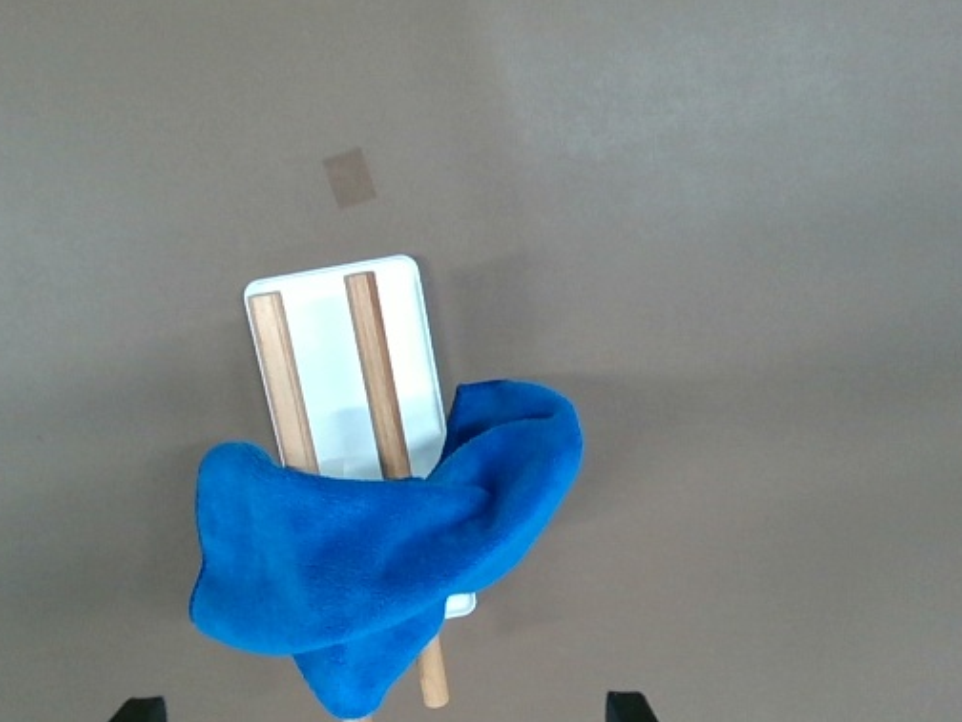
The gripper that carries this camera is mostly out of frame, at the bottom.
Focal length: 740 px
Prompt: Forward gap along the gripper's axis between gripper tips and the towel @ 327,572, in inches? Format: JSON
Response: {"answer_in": 6.5}

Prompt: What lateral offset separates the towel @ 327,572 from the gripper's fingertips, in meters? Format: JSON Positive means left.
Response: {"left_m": 0.039}

